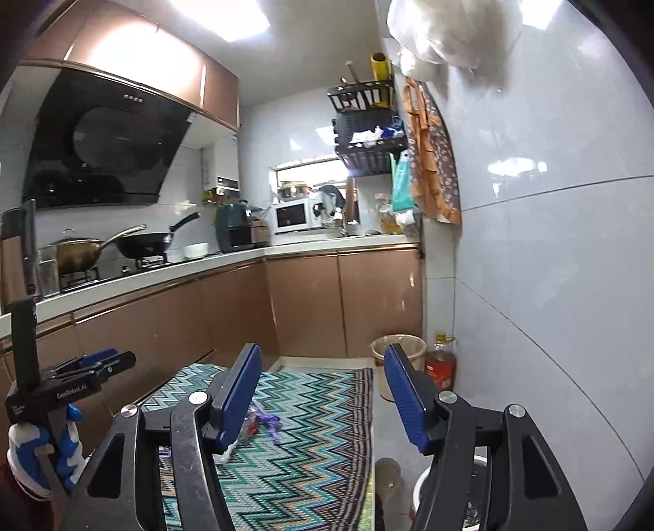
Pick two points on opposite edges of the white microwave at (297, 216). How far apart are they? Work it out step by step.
Physical size ≈ 25.3 cm
Opposite edges: (295, 199), (299, 230)
Size in the image = √((299 − 295)² + (230 − 199)²) = 31 px
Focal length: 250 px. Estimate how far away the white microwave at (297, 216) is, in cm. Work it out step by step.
Depth = focal length × physical size ÷ size in the image = 250 × 25.3 ÷ 31 = 204.0 cm
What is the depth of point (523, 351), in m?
0.420
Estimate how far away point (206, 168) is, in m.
1.629
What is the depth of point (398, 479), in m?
0.607
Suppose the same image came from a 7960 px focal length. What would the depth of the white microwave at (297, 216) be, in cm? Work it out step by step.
Depth = focal length × physical size ÷ size in the image = 7960 × 25.3 ÷ 31 = 6496.4 cm
